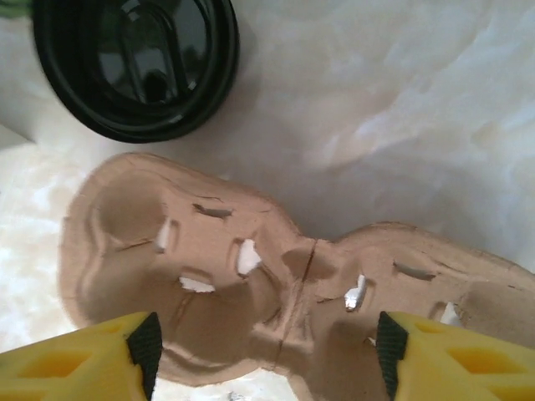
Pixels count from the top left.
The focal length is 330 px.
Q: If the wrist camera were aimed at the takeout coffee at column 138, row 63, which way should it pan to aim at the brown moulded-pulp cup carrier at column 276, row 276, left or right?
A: right
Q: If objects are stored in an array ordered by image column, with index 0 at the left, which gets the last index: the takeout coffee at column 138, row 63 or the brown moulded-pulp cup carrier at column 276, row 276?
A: the brown moulded-pulp cup carrier
